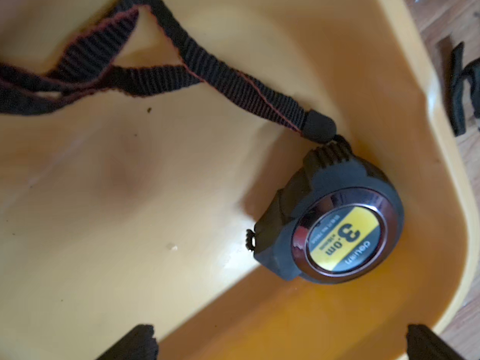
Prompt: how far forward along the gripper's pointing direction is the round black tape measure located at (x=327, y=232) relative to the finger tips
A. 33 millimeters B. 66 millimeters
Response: A.

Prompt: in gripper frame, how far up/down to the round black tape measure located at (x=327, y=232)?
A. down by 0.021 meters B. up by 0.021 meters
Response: B.

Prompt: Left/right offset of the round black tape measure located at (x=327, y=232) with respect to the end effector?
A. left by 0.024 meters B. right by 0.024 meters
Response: B.

